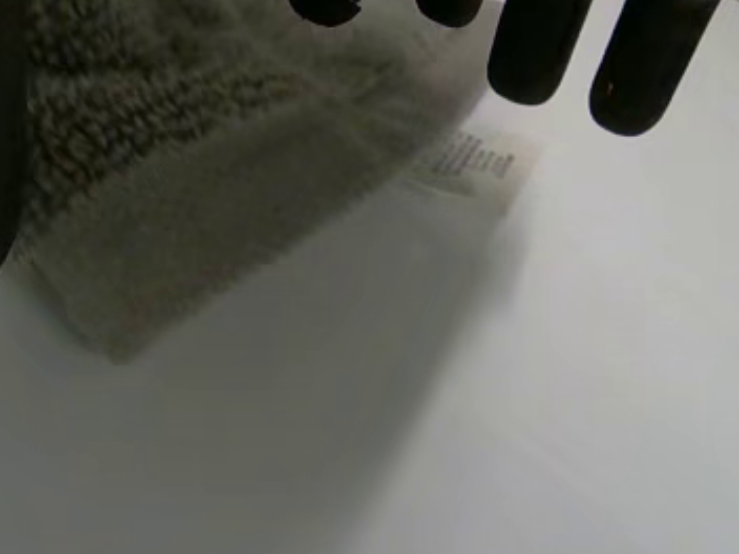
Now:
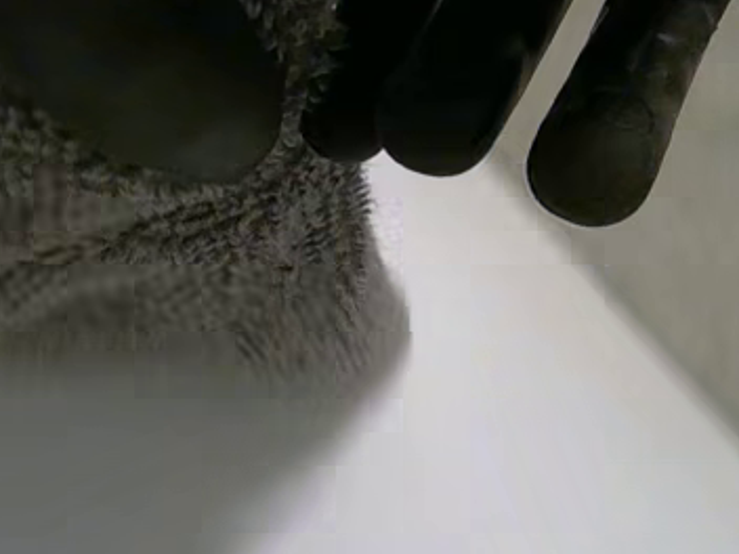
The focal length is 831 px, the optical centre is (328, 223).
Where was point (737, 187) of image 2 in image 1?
out of view
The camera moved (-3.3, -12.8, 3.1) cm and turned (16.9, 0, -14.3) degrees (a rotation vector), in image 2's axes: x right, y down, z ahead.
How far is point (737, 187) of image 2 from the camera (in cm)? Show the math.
Same point in image 1: out of view, so can't triangulate
Depth ~ 56.5 cm
